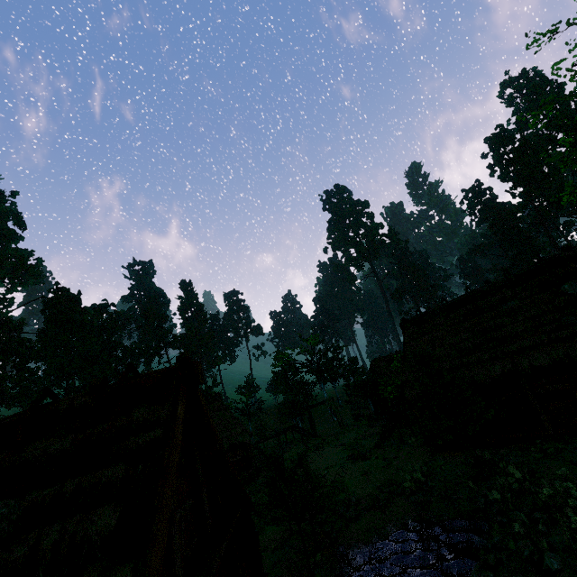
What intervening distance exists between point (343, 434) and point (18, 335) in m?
44.0

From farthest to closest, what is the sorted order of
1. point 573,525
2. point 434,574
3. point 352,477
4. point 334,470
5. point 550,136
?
point 550,136, point 334,470, point 352,477, point 434,574, point 573,525

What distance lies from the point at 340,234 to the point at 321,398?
132 ft

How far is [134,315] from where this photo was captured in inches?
2591

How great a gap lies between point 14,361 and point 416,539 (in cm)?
5054

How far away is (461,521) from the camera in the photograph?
11852 mm

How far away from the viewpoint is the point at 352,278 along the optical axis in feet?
250

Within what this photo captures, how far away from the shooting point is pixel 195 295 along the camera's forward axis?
67938 millimetres

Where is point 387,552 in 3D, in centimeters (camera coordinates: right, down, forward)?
(407, 1087, 1189)

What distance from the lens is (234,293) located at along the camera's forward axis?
7781 cm

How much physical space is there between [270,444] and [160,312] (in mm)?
41084

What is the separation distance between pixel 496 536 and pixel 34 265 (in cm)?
6664

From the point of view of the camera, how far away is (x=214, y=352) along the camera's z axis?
68000 millimetres

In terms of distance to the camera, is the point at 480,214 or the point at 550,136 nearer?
the point at 550,136

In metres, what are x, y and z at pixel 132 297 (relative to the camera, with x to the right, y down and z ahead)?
(-38.16, 2.31, 70.38)

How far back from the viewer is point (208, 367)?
208 feet

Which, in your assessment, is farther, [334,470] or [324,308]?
[324,308]

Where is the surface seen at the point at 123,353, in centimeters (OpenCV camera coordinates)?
(-2957, 1175, 5184)

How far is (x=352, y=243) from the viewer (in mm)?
72375

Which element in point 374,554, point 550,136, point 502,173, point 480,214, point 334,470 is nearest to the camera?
point 374,554

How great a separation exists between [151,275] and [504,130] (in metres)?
88.6

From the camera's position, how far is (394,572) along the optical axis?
35.0ft

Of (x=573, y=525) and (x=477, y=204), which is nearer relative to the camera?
(x=573, y=525)
